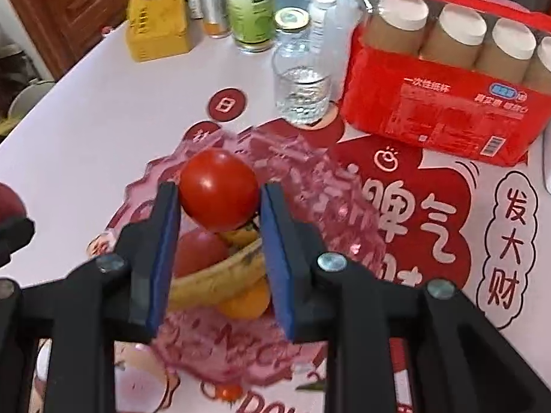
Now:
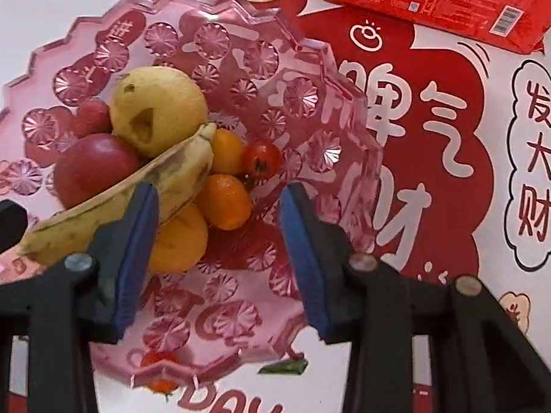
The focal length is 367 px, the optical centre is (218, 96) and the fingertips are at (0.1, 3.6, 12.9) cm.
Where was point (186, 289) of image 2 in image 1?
[252, 332]
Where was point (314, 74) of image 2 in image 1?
[347, 190]
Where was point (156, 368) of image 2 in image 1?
[226, 385]
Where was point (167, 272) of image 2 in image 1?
[239, 318]
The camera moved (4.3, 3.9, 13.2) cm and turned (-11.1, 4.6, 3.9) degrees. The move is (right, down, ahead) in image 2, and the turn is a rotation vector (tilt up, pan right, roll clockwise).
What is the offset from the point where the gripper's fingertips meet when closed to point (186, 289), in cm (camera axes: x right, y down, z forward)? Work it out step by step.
Match in image 1: (252, 332)
Lens distortion: too large to triangulate
Depth by eye ≈ 22.9 cm
Right of the camera ≈ -2.2 cm
Down from the camera ≈ 13.4 cm
From the fingertips = (right, down, depth) - fingertips = (-2.2, 13.4, 22.9) - (0.1, 3.6, 12.9) = (-2.3, 9.8, 10.0) cm
Is that point where the fingertips would close? no
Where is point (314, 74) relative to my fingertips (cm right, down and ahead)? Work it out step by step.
Match in image 1: (347, 190)
Lens distortion: too large to triangulate
Depth by eye ≈ 24.9 cm
Right of the camera ≈ 6.7 cm
Down from the camera ≈ -1.5 cm
From the fingertips = (right, down, depth) - fingertips = (6.7, -1.5, 24.9) - (0.1, 3.6, 12.9) = (6.6, -5.1, 12.0) cm
Is that point where the fingertips would close? no
